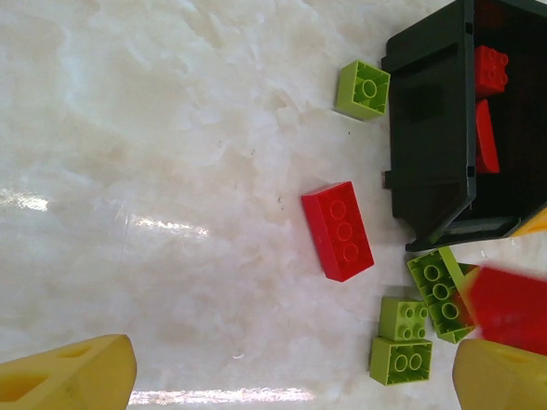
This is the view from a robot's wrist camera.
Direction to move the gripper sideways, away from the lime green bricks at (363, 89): left.
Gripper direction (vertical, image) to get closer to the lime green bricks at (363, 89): up.
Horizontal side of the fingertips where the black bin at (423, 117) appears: right
